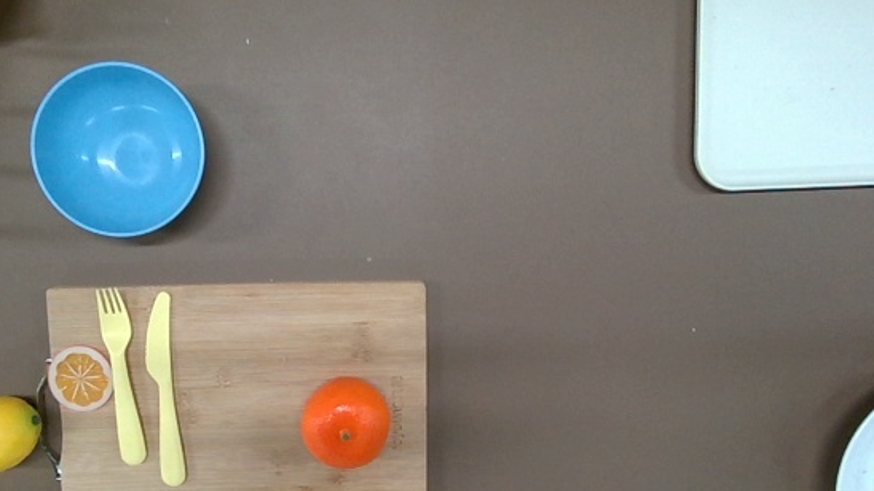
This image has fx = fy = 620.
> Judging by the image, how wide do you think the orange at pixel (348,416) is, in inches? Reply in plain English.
2.8 inches
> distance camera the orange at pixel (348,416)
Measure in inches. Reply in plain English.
It's roughly 19.5 inches from the lens.
